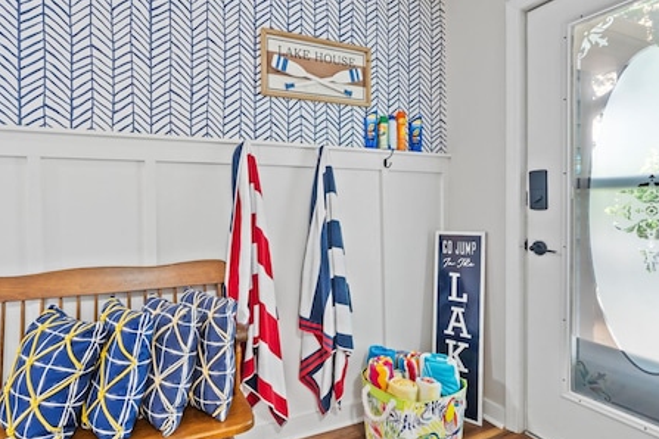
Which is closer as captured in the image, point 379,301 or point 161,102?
point 161,102

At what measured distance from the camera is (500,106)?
2.05m

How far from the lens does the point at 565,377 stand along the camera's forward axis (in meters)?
1.89

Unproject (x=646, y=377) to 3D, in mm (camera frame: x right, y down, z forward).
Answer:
(1180, 587, 1646)

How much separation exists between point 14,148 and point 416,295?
198 cm

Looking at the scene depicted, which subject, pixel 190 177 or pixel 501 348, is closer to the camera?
pixel 190 177

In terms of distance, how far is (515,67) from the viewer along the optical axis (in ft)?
6.46

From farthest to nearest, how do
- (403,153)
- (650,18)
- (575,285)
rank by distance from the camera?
(403,153) → (575,285) → (650,18)

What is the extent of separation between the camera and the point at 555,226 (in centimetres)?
189

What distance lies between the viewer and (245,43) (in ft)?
5.84

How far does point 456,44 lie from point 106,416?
2.37m

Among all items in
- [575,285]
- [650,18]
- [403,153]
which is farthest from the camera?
[403,153]

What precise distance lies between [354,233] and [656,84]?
52.2 inches

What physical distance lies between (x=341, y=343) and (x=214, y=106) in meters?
1.22

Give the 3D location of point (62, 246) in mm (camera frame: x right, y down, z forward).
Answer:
(-1023, 102, 1457)

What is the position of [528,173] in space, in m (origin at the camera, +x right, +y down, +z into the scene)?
(0.93, -0.23, 1.97)

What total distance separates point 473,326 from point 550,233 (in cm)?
59

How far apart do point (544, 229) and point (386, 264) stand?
75cm

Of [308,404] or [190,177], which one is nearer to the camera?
[190,177]

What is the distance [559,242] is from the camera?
1.87 meters

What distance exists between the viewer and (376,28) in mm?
2126

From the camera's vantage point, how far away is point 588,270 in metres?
1.80

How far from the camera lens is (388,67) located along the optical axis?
7.13 ft
